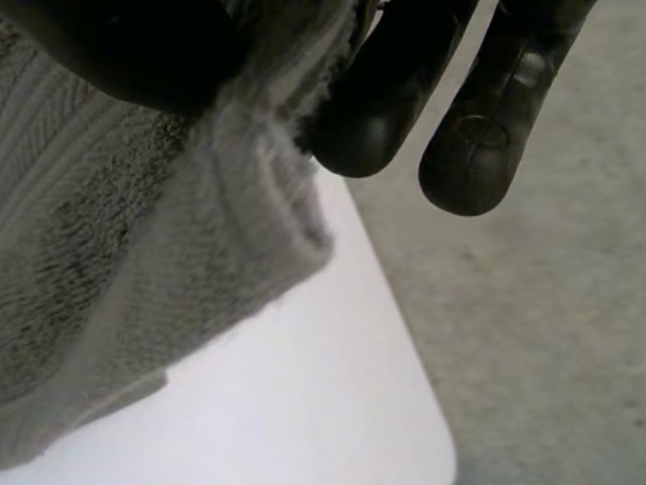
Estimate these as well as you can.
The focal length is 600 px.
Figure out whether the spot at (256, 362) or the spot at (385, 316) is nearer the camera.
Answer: The spot at (256, 362).
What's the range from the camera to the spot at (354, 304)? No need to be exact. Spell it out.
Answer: Six hundred seventy-one millimetres.
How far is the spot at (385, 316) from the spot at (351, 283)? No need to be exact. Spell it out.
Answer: Seventy-five millimetres.
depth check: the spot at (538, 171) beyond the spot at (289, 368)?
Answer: Yep.
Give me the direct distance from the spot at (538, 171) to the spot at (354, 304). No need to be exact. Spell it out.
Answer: Two hundred fifty millimetres.
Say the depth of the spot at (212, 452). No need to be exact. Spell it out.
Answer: Four hundred ten millimetres.
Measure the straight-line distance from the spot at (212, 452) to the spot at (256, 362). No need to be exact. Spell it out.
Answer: Ninety millimetres.
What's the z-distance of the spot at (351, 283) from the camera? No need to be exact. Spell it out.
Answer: Six hundred eighty-four millimetres.
